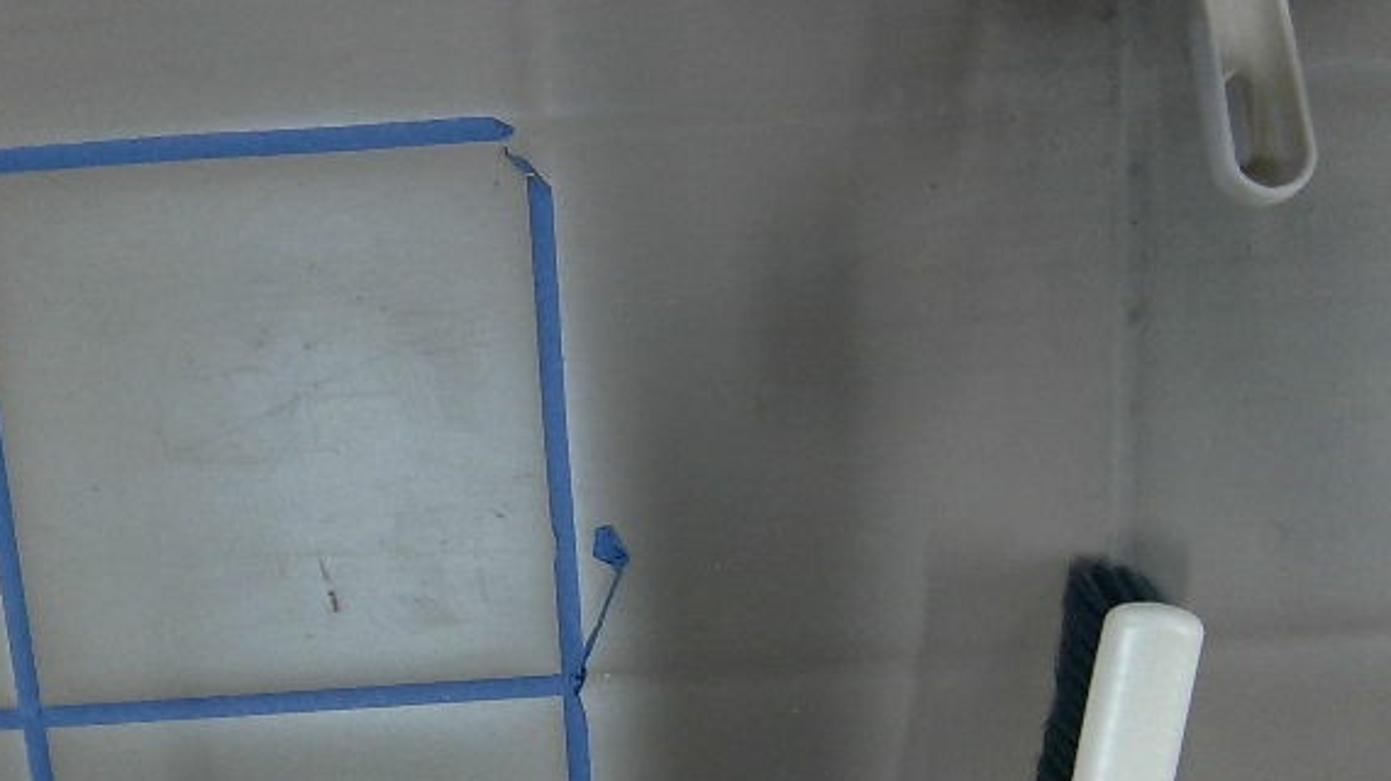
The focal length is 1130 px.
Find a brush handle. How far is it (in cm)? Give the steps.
Pixel: (1150, 647)
Edge pixels: (1082, 726), (1180, 745)
Size in the image = sqrt((1180 - 1082)^2 + (745 - 726)^2) = 100 px
True size ≈ 3.8 cm
Distance from the camera = focal length * true size / size in the image = 1130 * 3.8 / 100 = 42.9 cm
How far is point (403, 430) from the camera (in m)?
0.48
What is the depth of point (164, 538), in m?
0.49
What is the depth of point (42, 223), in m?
0.47
